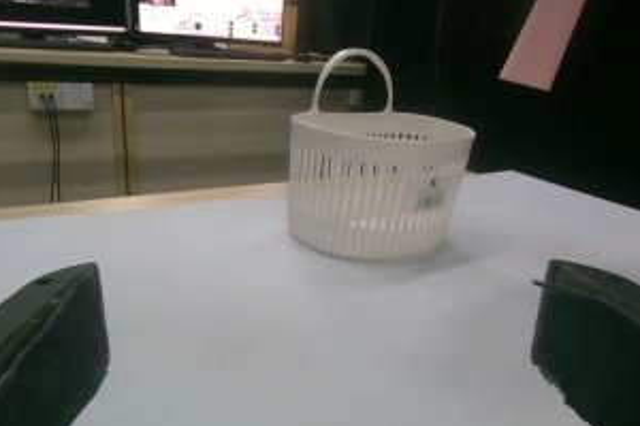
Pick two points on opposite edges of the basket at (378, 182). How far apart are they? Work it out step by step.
Real size ≈ 14.2 cm
Edge pixels: (290, 134), (459, 187)
Size in pixels = √((459 - 290)² + (187 - 134)²) = 177 px
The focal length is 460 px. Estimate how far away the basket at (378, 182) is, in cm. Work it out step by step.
Depth = focal length × real size / size in pixels = 460 × 14.2 / 177 = 36.9 cm
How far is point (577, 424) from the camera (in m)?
0.227
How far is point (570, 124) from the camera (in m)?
1.008
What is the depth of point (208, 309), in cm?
29.4
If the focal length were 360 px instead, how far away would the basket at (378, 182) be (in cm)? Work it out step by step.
Depth = focal length × real size / size in pixels = 360 × 14.2 / 177 = 28.9 cm
